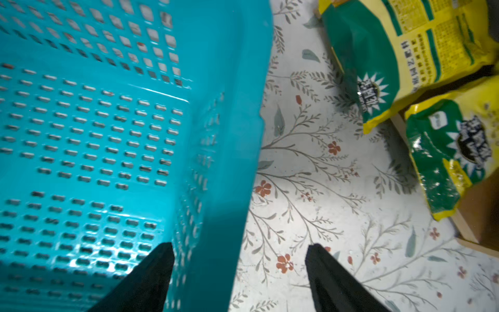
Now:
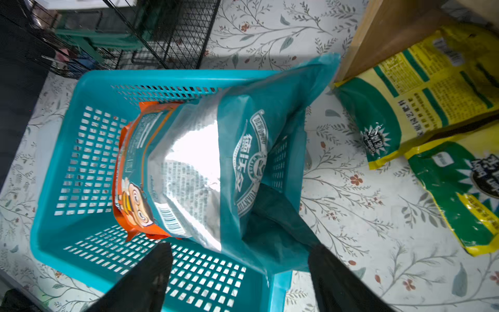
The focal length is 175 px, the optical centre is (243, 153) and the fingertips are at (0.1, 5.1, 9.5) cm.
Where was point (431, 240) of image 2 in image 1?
[394, 208]
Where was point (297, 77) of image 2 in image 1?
out of view
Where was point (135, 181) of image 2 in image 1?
out of view
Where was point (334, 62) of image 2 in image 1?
out of view
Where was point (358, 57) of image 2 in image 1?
out of view
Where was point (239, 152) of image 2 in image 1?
out of view
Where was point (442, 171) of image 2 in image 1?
[435, 134]
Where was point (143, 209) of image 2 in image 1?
out of view
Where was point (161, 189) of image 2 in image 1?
out of view
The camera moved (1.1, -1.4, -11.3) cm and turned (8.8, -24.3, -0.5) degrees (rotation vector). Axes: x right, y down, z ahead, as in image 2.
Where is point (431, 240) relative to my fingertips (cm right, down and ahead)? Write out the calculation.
In image 1: (394, 208)
Lens distortion: small
Corrected for the turn = (394, 208) rotated by (-8.8, 24.3, 0.5) degrees = (657, 307)
Disparity in x = 657 - 431 = 226 px
Pixels from centre = 657 - 243 = 414 px
Depth = (focal length * move right - pixels from centre * move ahead) / disparity = (175 * 1.1 - 414 * (-11.3)) / 226 = (192.5 - (-4678.2)) / 226 = 4870.7 / 226 = 21.6 cm
Right of the camera ≈ 23.3 cm
Down from the camera ≈ 10.0 cm
From the fingertips = (right, down, depth) - fingertips = (23.3, 10.0, 21.6) - (0.1, 5.1, 9.5) = (23.2, 4.9, 12.1) cm
Is that point where the fingertips would close? no
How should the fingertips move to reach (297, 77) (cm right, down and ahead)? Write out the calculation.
In image 1: out of view, so can't triangulate
Depth ≈ 13.9 cm
Right of the camera ≈ 4.3 cm
Down from the camera ≈ -5.6 cm
From the fingertips = (right, down, depth) - fingertips = (4.3, -5.6, 13.9) - (0.1, 5.1, 9.5) = (4.2, -10.7, 4.4) cm
Is that point where the fingertips would close? no
